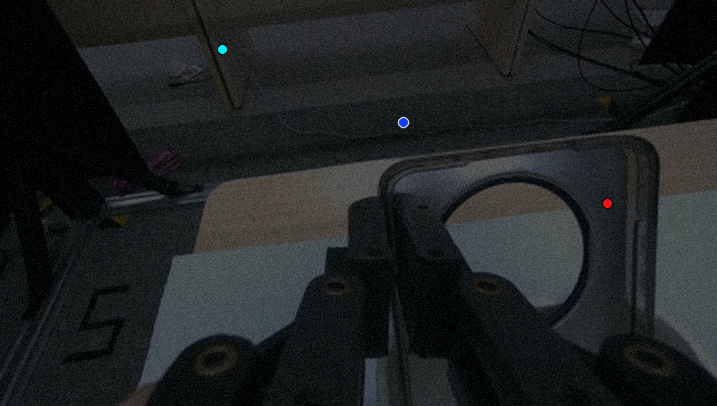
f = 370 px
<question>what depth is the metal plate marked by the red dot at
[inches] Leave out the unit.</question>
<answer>3.6</answer>
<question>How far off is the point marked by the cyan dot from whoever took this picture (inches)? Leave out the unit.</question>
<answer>55.7</answer>
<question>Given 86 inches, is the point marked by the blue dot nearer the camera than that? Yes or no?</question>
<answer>yes</answer>
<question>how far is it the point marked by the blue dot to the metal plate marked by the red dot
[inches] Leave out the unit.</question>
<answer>53.9</answer>
